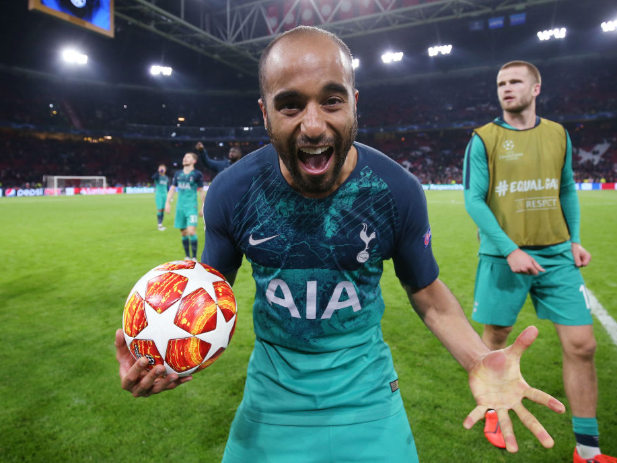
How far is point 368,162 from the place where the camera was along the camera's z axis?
5.16ft

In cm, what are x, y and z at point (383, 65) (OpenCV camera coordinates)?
(779, -1712, 4170)

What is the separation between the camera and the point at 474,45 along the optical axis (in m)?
35.8

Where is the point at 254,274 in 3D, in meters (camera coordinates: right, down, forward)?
(-0.23, 0.18, 1.72)

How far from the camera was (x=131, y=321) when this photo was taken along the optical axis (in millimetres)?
1526

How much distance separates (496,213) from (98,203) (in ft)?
78.5

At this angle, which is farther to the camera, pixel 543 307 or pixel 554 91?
pixel 554 91

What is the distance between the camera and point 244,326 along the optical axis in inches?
186

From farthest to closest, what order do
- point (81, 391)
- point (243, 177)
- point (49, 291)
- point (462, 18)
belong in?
point (462, 18)
point (49, 291)
point (81, 391)
point (243, 177)

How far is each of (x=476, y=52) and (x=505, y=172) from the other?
133 feet

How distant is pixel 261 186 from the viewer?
158 cm

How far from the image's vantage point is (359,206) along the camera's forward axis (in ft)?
5.04

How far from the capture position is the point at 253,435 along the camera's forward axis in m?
1.50

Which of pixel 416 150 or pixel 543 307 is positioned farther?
pixel 416 150

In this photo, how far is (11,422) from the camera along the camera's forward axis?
2862mm

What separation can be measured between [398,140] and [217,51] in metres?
23.2

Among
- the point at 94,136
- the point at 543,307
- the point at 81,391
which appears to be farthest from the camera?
the point at 94,136

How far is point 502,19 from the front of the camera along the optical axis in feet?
94.9

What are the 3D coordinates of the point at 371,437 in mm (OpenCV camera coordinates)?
(227, 738, 1451)

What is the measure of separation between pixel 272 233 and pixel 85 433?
2244mm

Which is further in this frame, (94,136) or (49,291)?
(94,136)

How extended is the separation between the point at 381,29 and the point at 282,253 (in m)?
28.8

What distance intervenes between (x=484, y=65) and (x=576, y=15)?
1089 centimetres
